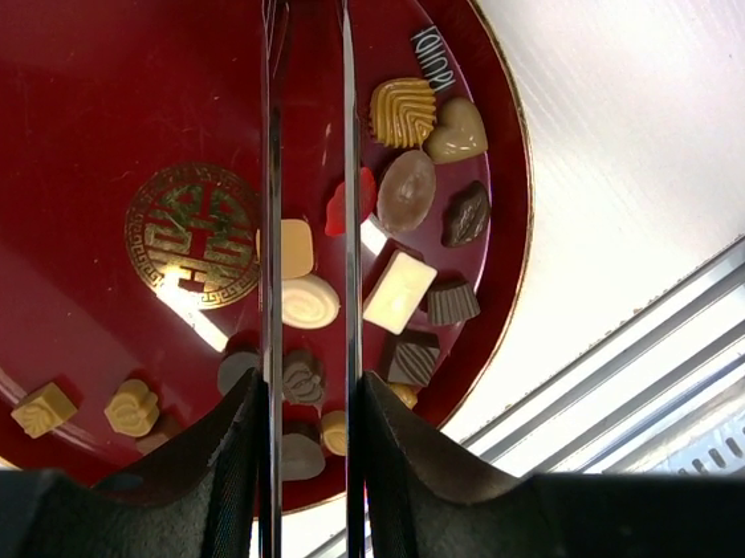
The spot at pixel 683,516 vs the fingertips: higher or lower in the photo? Lower.
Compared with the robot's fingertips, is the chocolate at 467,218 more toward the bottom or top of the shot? Top.
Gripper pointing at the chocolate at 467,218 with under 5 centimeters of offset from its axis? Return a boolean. False
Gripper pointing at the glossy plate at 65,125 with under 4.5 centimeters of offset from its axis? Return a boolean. False
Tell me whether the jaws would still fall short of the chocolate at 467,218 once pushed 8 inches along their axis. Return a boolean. False
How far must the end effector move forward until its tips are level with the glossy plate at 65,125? 13 centimeters.
